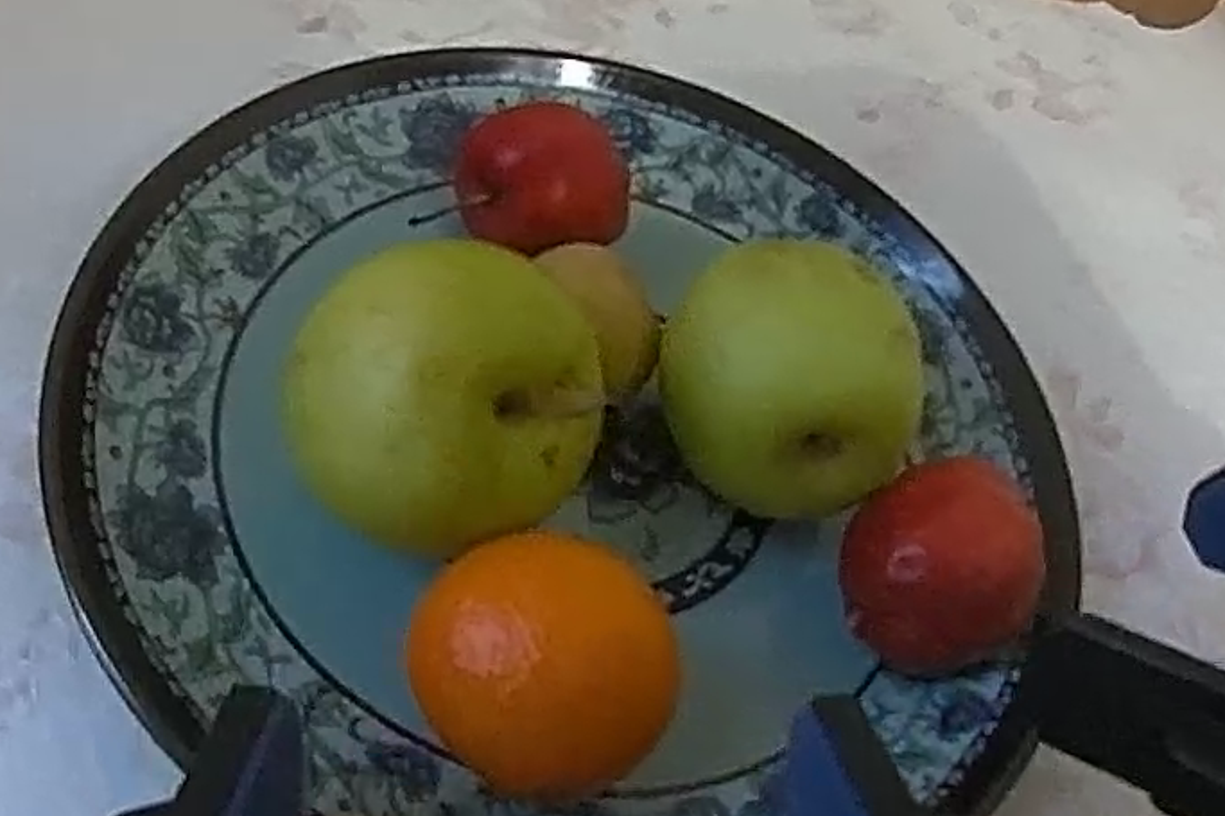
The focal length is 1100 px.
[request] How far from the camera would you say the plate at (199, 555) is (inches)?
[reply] 6.1
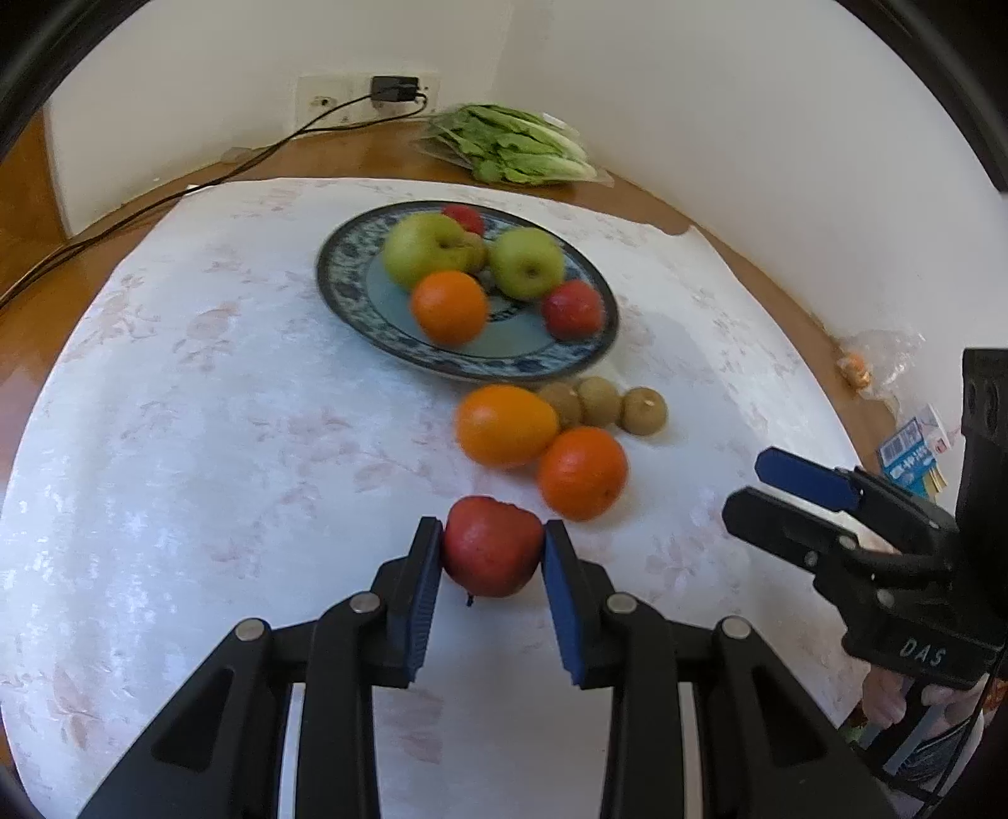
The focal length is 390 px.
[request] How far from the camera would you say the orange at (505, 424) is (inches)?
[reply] 5.4
